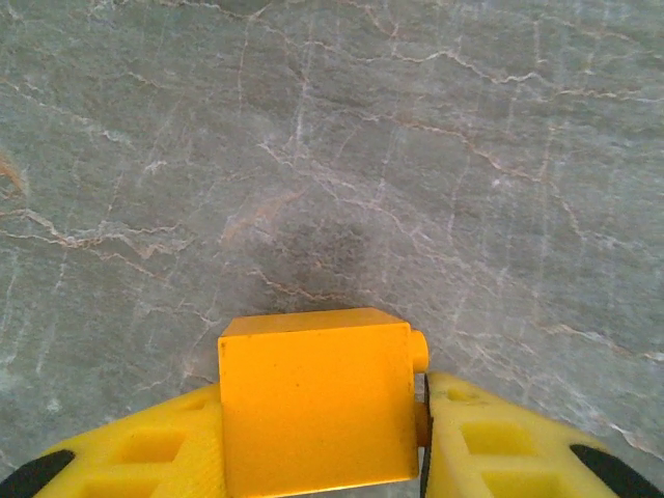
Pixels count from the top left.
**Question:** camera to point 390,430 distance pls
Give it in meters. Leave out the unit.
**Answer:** 0.078

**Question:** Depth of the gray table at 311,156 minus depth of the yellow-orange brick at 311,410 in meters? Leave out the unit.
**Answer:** 0.041

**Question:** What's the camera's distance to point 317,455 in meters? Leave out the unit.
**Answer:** 0.077

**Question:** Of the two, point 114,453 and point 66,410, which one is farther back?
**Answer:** point 66,410

